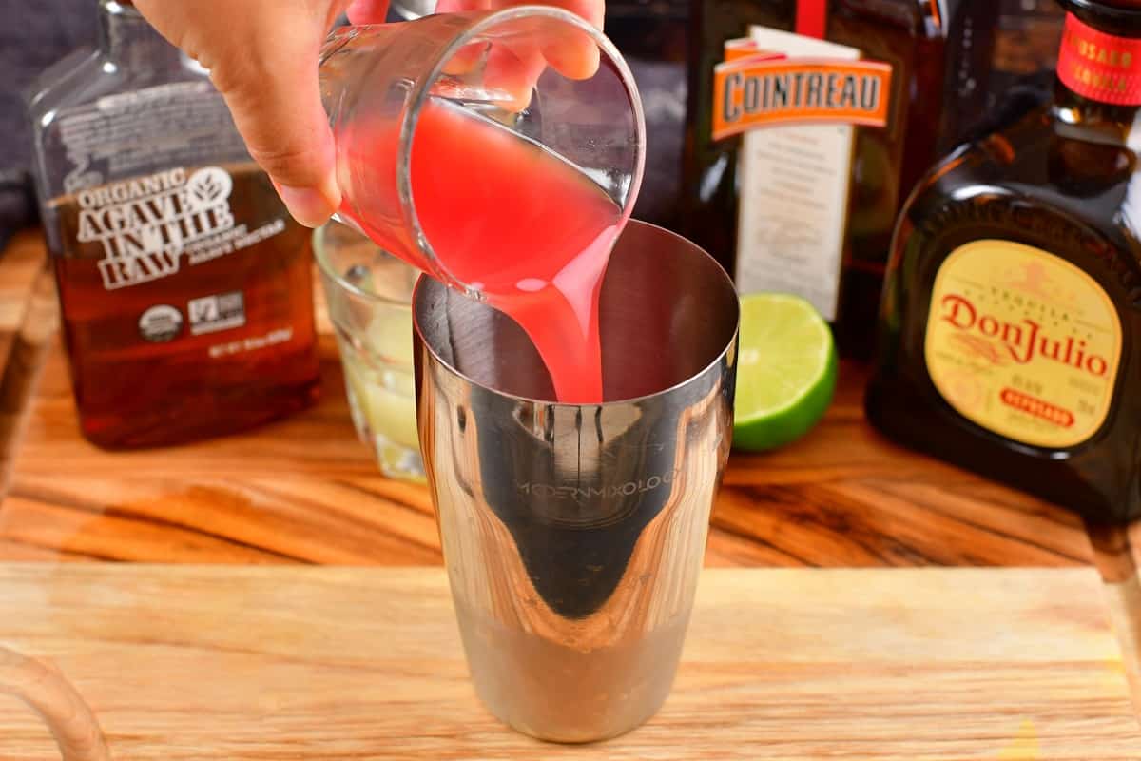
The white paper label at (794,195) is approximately 3.8 centimeters in width.
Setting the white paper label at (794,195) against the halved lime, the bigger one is the white paper label.
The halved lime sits 75.9 centimeters from the camera.
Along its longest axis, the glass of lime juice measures 8.7 centimeters.
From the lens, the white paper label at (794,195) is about 78.1 centimeters away.
